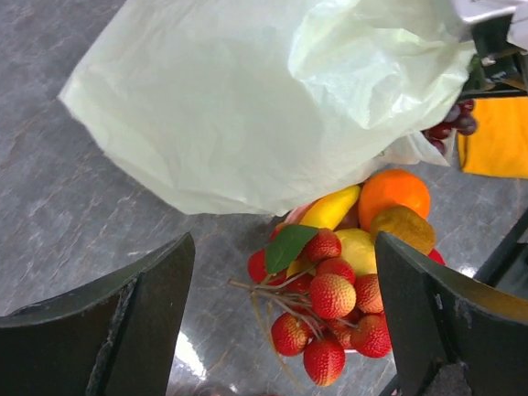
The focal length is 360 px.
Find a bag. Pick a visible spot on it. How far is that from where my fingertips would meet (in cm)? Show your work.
Where the fingertips would meet: pixel (284, 241), depth ≈ 14.9 cm
Bag: pixel (347, 51), depth ≈ 18.6 cm
Forward = object depth - fingertip depth = 18.6 - 14.9 = 3.7 cm
Right of the fingertips ≈ 3.3 cm
Down from the fingertips ≈ -9.4 cm
Total distance = sqrt(forward^2 + right^2 + down^2) = sqrt(3.7^2 + 3.3^2 + (-9.4)^2) = 10.6 cm
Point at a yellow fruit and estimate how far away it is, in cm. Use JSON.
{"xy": [359, 254], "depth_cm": 37.0}
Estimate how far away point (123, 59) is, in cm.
24.2
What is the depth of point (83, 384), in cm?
6.8
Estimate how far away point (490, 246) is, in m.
0.518
